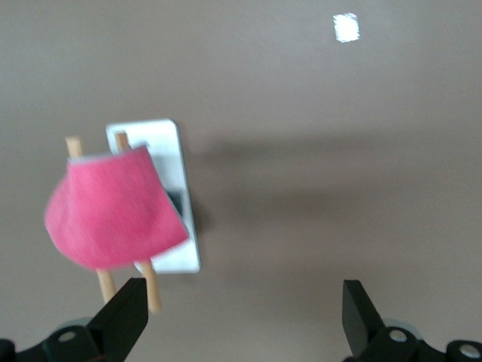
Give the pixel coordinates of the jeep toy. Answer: The camera can't see the jeep toy from here.
